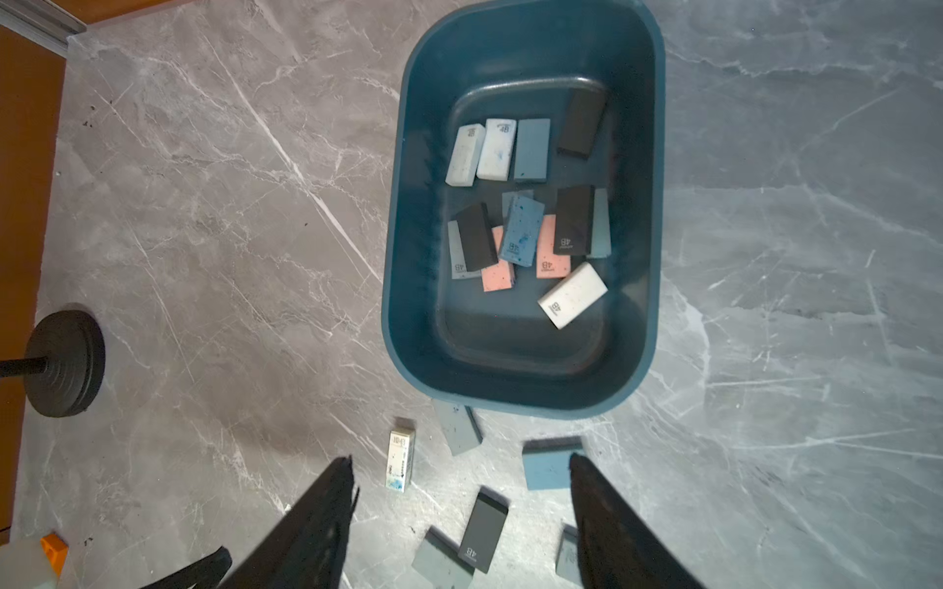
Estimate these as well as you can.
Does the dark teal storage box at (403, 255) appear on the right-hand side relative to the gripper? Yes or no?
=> no
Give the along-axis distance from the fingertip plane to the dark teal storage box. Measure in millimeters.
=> 154
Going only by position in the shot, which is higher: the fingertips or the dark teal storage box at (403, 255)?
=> the dark teal storage box at (403, 255)
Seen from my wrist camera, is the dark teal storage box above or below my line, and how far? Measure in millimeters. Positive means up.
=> 3
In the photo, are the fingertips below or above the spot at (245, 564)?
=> above
